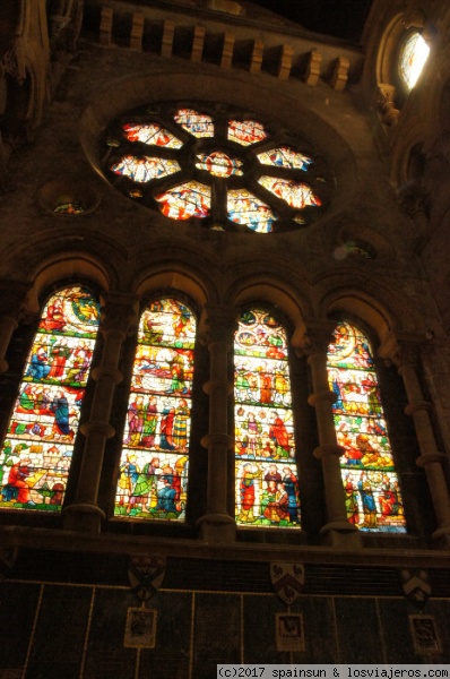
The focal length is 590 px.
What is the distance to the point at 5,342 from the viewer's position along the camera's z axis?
6293 mm

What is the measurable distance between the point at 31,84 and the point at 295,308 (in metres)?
5.06

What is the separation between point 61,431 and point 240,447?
1890 millimetres

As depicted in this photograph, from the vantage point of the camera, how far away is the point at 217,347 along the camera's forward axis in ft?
22.5

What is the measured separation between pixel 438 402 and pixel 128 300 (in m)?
3.80

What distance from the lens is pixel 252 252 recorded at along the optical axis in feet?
26.0

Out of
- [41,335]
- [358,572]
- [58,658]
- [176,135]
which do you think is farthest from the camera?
[176,135]

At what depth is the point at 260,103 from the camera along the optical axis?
459 inches

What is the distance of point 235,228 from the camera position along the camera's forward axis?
8812 mm

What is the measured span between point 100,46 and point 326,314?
7.28m

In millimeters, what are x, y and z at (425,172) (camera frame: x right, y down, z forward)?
(3080, -2560, 9016)

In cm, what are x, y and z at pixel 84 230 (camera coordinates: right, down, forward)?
(-181, -140, 756)

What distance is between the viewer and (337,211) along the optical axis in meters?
9.13

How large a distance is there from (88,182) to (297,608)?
622cm

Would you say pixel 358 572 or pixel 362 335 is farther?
pixel 362 335

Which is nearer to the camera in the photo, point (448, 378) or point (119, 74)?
point (448, 378)

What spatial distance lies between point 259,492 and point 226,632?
1.57 meters

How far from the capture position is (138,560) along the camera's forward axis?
4.98m

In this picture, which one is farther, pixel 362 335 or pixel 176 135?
pixel 176 135

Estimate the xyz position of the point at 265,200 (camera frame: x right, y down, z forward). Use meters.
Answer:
(0.65, -2.26, 9.58)

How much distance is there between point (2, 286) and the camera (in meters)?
6.69

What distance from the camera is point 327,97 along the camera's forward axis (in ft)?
38.6

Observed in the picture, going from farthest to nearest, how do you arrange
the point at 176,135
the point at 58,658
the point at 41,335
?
the point at 176,135 > the point at 41,335 > the point at 58,658
